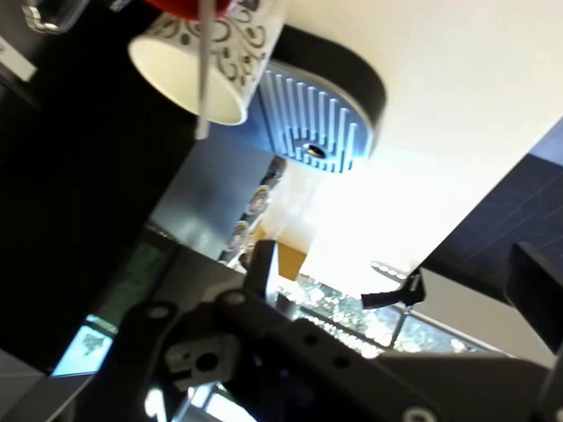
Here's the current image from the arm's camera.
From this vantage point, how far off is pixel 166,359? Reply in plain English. The camera is 9.9 cm from pixel 166,359.
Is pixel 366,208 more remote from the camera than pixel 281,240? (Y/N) N
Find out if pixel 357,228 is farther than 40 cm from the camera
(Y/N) Y
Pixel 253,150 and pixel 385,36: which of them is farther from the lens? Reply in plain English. The more distant is pixel 253,150.
